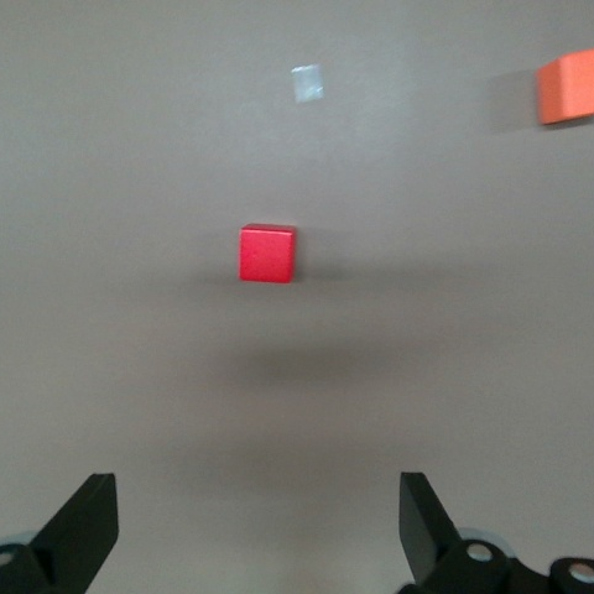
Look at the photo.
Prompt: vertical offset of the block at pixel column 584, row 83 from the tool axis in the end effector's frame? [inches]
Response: up by 8.8

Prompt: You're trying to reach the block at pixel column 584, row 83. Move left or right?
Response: right

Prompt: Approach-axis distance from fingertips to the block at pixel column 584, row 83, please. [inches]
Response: 9.8

